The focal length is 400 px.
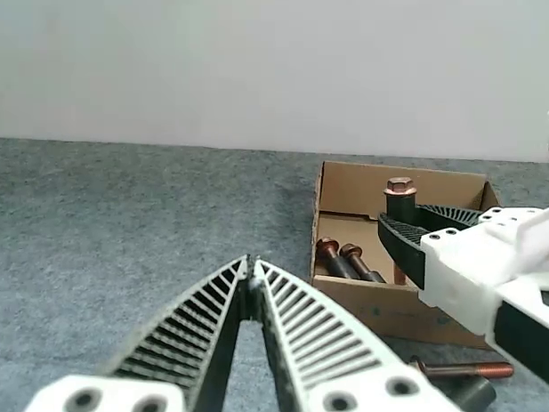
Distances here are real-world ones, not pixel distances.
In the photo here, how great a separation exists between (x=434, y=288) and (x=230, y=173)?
29.7 centimetres

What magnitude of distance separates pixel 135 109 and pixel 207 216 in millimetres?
183

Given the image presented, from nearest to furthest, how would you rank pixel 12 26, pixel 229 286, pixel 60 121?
1. pixel 229 286
2. pixel 12 26
3. pixel 60 121

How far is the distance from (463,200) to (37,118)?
1.603 ft

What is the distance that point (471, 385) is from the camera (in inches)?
9.93

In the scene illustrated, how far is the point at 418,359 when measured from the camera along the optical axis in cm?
26.7

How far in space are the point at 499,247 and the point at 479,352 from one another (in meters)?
0.134

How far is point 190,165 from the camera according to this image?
46.7cm

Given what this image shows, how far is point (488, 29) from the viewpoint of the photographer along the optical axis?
1.375 ft

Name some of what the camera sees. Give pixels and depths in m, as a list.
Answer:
- pale wall (258,63): 0.446 m

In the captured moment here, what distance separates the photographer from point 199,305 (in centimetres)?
10.4

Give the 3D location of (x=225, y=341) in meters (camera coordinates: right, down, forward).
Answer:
(-0.012, 0.034, 0.103)

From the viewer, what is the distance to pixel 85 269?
33.3 cm

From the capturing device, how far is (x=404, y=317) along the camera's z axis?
0.274m

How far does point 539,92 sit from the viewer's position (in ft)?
1.498

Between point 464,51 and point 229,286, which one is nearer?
point 229,286

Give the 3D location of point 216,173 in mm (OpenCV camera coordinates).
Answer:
(-66, -38, 457)

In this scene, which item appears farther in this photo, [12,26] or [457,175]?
[12,26]
